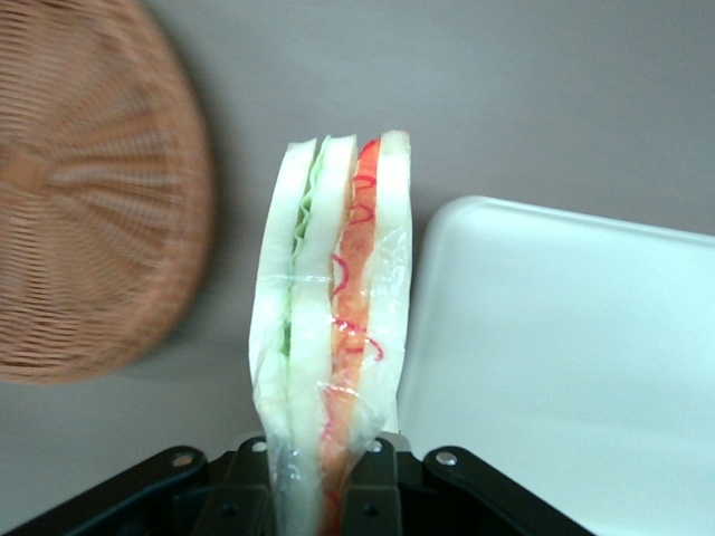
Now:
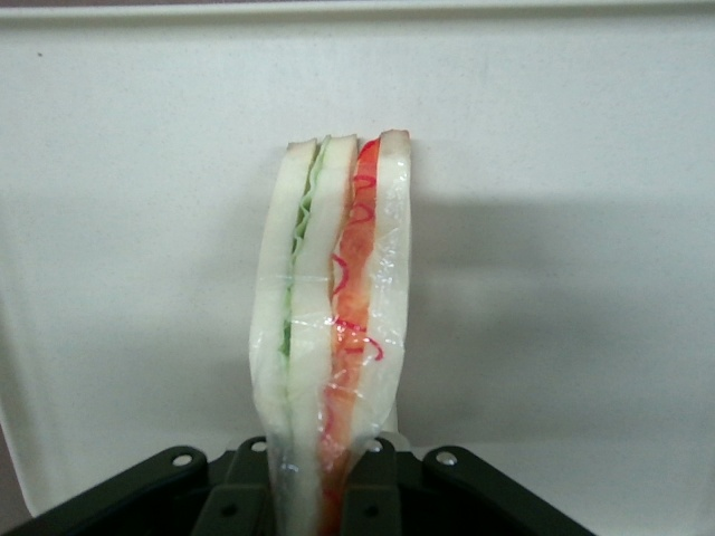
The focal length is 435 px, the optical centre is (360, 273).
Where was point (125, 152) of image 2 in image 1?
[543, 282]
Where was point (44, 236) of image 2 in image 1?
[470, 317]
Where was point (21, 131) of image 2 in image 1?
[487, 259]
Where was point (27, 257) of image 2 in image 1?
[453, 327]
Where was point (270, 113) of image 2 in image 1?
[638, 279]
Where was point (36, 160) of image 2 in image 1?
[487, 276]
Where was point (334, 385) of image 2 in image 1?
moved
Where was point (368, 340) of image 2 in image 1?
moved
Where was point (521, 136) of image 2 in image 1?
out of view
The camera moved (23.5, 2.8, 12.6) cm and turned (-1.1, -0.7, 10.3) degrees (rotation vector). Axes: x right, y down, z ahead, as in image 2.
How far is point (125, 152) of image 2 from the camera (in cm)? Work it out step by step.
Match in image 1: (543, 282)
Lens distortion: small
Corrected for the turn = (543, 282) rotated by (1.1, 0.7, -10.3) degrees = (547, 240)
Parallax in x = 547 − 125 = 422 px
Pixels from centre = 547 − 360 = 187 px
Depth = (focal length × move right − pixels from centre × move ahead) / parallax = (435 × 23.5 − 187 × 12.6) / 422 = (10222.5 − 2356.2) / 422 = 7866.3 / 422 = 18.6 cm
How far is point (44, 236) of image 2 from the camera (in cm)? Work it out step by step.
Match in image 1: (470, 317)
Lens distortion: small
Corrected for the turn = (470, 317) rotated by (1.1, 0.7, -10.3) degrees = (481, 288)
Parallax in x = 481 − 44 = 437 px
Pixels from centre = 481 − 360 = 121 px
Depth = (focal length × move right − pixels from centre × move ahead) / parallax = (435 × 23.5 − 121 × 12.6) / 437 = (10222.5 − 1524.6) / 437 = 8697.9 / 437 = 19.9 cm
